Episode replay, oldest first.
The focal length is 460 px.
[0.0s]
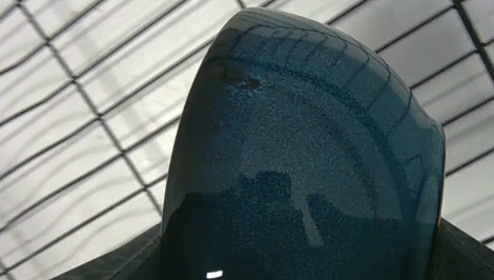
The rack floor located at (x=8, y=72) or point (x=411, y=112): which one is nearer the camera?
point (x=411, y=112)
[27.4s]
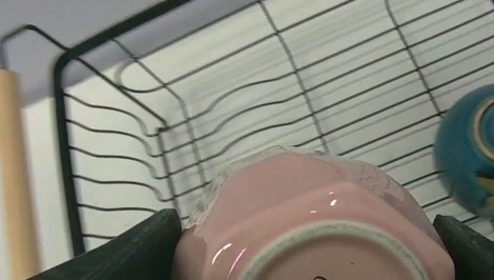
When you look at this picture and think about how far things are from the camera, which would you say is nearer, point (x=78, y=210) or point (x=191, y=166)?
point (x=78, y=210)
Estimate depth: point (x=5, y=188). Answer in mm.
346 mm
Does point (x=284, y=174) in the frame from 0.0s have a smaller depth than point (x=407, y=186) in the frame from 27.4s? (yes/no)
yes
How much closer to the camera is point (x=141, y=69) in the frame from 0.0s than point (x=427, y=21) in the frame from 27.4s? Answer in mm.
166 mm
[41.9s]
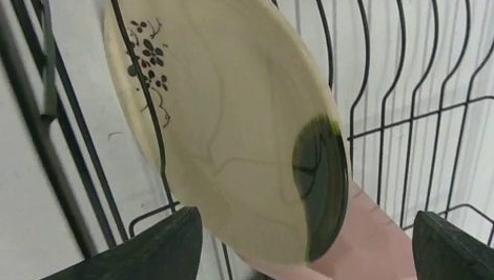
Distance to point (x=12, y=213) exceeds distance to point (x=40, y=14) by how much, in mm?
41 mm
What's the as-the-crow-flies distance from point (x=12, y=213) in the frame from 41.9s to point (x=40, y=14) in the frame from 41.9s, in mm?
112 mm
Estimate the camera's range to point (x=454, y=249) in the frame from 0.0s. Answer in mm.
103 mm
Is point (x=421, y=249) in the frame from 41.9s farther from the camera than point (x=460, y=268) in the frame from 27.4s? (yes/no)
yes
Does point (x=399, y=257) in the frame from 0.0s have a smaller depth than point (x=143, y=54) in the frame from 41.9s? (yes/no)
yes
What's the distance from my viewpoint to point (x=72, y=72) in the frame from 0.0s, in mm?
314 mm
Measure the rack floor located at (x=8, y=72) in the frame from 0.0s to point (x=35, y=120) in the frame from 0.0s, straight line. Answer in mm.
35 mm
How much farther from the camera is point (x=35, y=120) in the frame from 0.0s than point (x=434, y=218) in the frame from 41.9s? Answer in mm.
202 mm
